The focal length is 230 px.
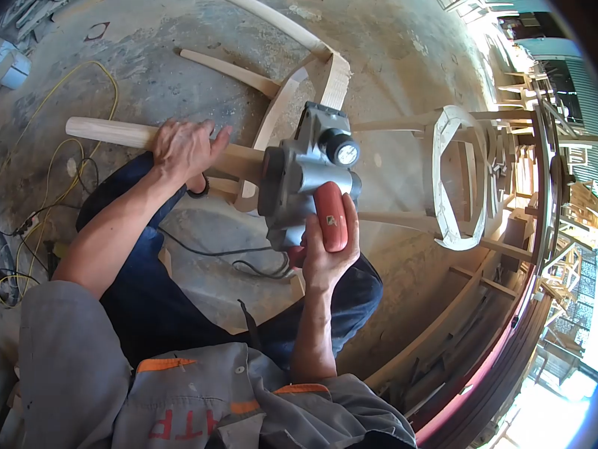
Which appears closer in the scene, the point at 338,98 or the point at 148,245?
the point at 148,245

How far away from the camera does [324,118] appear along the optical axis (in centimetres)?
31.6

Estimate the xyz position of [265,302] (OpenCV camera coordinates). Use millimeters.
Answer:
(-136, 328, 919)

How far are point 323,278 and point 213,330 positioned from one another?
11.30 inches

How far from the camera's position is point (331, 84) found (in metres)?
0.368

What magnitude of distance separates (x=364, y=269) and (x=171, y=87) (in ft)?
2.919

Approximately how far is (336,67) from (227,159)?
0.284m

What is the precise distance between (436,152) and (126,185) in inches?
28.75

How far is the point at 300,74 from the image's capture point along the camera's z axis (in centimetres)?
64.0

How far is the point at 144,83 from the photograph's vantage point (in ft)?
1.924

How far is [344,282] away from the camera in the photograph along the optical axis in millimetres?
531

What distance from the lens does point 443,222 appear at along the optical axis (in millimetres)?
623

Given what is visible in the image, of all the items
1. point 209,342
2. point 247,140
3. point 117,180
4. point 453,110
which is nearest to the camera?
point 117,180

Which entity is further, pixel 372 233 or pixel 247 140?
pixel 372 233

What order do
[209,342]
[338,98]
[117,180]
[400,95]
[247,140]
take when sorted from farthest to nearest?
[400,95] > [247,140] > [209,342] > [338,98] > [117,180]

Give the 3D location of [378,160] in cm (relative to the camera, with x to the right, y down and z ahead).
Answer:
(38.5, -31.0, 103.6)

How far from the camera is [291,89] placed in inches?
27.63

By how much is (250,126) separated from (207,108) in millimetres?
178

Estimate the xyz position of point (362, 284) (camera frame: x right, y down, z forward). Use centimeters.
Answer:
(15.7, 14.4, 53.7)

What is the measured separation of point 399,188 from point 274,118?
736 mm

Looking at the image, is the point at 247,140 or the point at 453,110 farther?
the point at 247,140

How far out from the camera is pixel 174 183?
29.6 centimetres

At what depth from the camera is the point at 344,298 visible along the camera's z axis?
50.7 centimetres
